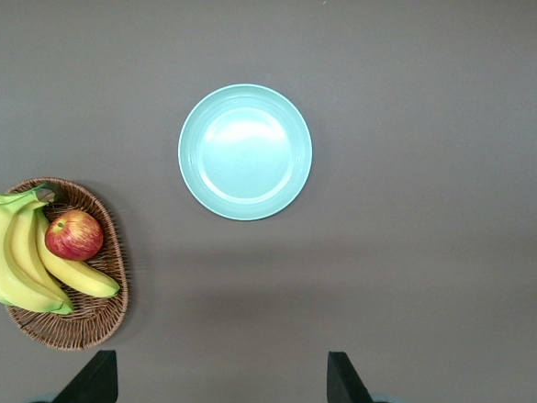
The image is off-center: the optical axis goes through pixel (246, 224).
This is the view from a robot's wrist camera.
Prompt: the fingertips are the origin. camera axes are x forward, y left, z up. where is the red apple, in meters?
Response: (0.336, 0.231, 0.048)

